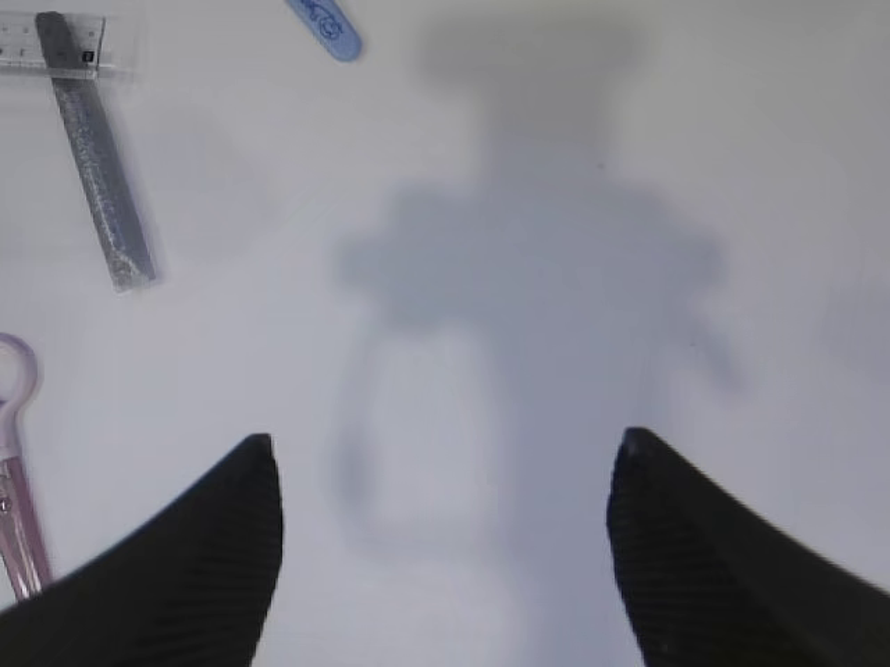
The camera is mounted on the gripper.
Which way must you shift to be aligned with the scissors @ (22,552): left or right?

Left.

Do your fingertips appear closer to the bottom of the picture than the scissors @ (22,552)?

No.

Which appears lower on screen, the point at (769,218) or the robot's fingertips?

The robot's fingertips.

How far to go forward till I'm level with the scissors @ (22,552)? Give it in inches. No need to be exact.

5 in.

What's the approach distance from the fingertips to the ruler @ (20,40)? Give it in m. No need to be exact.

0.24 m.

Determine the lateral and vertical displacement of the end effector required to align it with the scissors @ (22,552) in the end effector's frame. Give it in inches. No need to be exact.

7 in left / 6 in down.

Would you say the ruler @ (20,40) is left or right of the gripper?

Left.

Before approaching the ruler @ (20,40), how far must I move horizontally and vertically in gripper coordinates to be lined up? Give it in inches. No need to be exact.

7 in left / 2 in up.

